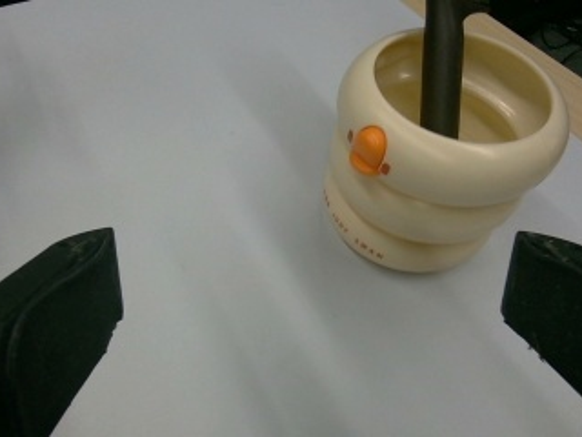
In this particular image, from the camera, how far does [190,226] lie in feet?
0.804

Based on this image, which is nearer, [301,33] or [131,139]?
[131,139]

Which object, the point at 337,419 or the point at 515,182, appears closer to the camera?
the point at 515,182

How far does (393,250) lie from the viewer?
0.687 ft

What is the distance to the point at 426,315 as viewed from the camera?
8.63 inches

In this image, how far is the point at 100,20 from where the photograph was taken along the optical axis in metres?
0.365

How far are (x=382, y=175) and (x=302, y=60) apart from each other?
208 millimetres

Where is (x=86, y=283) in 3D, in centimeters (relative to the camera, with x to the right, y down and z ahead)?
(-3.7, 1.2, 7.1)

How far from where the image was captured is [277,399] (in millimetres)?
193

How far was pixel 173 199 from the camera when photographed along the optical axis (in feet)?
0.841

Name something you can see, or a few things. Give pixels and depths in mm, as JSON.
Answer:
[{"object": "orange beak-like knob", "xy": [368, 152], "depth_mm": 166}]

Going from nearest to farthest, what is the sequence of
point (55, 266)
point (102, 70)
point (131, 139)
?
point (55, 266) → point (131, 139) → point (102, 70)

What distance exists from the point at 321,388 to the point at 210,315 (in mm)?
69

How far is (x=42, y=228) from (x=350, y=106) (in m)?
0.200

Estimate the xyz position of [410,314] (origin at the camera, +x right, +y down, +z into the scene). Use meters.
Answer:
(0.065, 0.052, 0.219)

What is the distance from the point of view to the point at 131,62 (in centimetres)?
33.2

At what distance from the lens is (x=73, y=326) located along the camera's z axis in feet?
0.219

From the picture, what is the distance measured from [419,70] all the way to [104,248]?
0.187 m
